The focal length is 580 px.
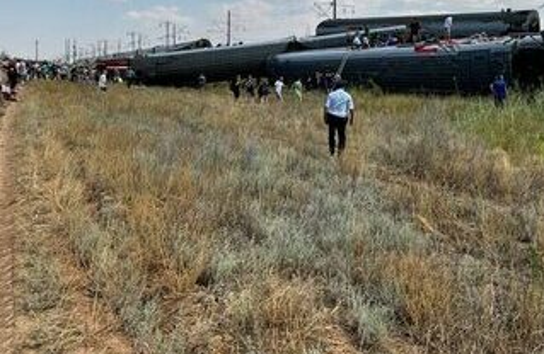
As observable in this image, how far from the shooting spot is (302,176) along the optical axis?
9812mm

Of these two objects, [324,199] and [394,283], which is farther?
[324,199]

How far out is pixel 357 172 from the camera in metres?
10.2

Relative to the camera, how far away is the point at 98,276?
5.01m

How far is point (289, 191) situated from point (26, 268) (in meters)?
3.62

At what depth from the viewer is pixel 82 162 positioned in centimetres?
1047

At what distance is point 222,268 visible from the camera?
199 inches

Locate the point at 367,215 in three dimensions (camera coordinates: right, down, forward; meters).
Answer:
(1.12, 0.43, 6.71)

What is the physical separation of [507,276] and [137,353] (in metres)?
2.97

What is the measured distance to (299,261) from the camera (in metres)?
5.30

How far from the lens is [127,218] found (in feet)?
22.0

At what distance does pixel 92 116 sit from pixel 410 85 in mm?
14190

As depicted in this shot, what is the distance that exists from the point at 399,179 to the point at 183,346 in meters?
6.53

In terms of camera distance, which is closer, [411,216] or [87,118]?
[411,216]

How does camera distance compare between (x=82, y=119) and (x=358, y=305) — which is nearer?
(x=358, y=305)

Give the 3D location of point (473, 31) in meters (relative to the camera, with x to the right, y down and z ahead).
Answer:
(12.34, -8.91, 33.33)

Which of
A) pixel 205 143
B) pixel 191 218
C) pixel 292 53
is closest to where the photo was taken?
pixel 191 218

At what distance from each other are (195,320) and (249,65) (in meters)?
40.5

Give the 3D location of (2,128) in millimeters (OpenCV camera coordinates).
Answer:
(-7100, -1444, 17303)

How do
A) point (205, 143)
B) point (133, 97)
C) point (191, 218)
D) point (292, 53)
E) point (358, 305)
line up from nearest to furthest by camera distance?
point (358, 305), point (191, 218), point (205, 143), point (133, 97), point (292, 53)

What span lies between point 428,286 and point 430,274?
32cm

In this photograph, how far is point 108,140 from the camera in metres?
12.8

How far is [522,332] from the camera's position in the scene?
147 inches
